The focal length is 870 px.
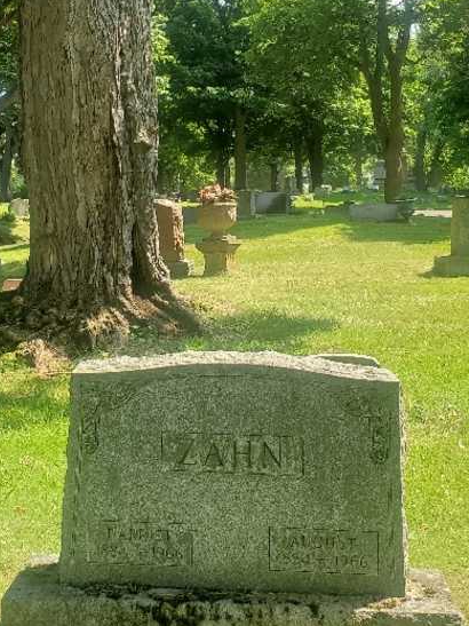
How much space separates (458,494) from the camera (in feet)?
19.6

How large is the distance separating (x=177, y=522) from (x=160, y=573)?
9.8 inches

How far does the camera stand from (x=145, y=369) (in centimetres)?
397

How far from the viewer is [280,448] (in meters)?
4.00

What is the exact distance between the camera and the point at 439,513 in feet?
18.6

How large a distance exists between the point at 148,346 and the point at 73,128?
2654mm

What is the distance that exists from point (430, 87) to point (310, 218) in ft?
55.9

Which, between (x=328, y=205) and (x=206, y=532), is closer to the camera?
(x=206, y=532)

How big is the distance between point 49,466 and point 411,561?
286 cm

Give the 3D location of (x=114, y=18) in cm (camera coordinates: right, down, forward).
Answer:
(-143, -351, 1010)

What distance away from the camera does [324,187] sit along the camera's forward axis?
4735cm

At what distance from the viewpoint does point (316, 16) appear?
30796 mm

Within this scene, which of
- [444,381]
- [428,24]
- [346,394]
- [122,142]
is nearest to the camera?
[346,394]

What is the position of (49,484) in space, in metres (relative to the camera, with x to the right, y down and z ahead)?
(-1.32, 1.22, 6.26)

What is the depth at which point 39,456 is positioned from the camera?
6.84 meters

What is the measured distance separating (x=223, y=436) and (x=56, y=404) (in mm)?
4472

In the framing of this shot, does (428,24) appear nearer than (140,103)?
No

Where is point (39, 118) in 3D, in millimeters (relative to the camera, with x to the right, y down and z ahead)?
(-2284, -2275, 9943)

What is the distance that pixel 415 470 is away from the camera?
636 cm

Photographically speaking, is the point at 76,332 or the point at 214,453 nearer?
the point at 214,453

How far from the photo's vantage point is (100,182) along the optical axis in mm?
10141

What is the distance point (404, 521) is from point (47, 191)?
23.6ft

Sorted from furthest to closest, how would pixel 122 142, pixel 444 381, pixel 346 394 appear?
1. pixel 122 142
2. pixel 444 381
3. pixel 346 394
